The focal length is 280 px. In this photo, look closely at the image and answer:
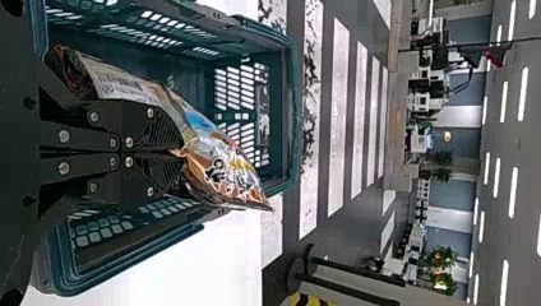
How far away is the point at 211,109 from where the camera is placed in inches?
17.89

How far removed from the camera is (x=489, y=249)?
8.770 m

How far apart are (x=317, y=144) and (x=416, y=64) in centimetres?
451.5

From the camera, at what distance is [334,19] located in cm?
301.4

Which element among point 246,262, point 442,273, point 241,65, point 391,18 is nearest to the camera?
point 241,65

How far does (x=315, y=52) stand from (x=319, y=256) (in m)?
2.168

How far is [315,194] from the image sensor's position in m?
2.869

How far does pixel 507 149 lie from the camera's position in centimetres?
774.9

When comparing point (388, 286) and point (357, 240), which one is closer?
point (388, 286)

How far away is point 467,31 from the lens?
38.811ft

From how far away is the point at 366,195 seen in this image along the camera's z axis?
16.017ft

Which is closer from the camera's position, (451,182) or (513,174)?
(513,174)

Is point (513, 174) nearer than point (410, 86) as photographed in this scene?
Yes

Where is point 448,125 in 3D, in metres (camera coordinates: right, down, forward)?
(8.263, -1.218, 12.760)

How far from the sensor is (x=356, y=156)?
4.110 metres

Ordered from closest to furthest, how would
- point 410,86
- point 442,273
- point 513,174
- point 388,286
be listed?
1. point 388,286
2. point 513,174
3. point 410,86
4. point 442,273

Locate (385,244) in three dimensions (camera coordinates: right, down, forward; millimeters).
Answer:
(2989, 2402, 7137)

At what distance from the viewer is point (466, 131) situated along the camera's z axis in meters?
12.408

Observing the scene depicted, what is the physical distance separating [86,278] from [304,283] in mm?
2804

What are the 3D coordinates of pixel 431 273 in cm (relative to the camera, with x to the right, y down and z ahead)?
(551.1, 417.2, 937.0)

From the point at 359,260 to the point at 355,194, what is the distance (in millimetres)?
1341

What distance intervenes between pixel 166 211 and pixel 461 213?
15203 mm

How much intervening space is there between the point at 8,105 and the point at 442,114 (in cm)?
1526.9
